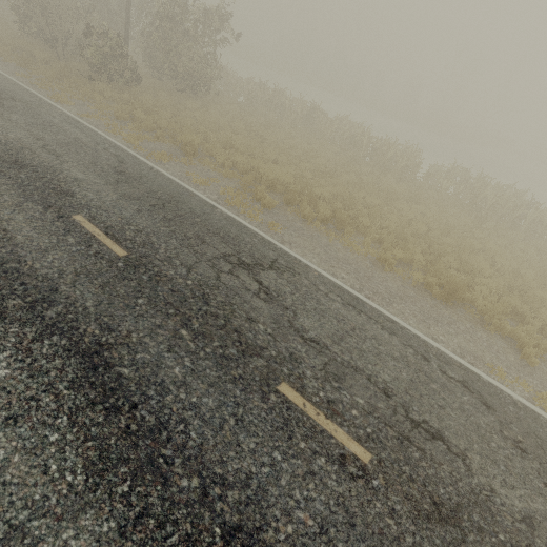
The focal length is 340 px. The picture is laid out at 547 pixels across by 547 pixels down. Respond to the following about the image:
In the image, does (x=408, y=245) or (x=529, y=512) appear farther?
(x=408, y=245)

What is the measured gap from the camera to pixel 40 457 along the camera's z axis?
148 inches

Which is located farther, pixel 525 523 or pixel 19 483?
pixel 525 523

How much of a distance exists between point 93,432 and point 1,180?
22.7ft

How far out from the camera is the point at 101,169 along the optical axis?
984 cm

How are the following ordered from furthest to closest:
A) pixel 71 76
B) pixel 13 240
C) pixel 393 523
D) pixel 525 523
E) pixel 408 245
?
pixel 71 76, pixel 408 245, pixel 13 240, pixel 525 523, pixel 393 523

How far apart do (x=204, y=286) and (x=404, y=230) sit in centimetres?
851

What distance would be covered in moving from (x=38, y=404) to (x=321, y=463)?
11.9 ft

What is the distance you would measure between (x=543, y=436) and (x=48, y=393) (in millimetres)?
7892

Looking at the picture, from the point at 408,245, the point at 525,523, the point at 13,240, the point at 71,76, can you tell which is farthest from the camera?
the point at 71,76

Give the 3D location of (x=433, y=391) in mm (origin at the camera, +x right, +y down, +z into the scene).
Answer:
(2913, 2148, 5882)

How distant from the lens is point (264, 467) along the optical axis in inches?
162

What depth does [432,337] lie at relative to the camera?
24.8ft

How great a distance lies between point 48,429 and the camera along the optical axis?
400 cm

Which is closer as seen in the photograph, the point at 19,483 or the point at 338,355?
the point at 19,483

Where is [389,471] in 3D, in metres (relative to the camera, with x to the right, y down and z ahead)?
(1.59, 2.71, 4.41)

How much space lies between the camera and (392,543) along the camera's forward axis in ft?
12.2

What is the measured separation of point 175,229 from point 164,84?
18588 millimetres

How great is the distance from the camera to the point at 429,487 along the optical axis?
436 centimetres

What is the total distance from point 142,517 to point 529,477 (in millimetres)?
5518

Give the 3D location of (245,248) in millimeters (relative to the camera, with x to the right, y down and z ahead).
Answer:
(-669, -596, 8348)

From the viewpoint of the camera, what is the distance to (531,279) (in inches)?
430

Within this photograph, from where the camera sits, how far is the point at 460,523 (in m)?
4.06
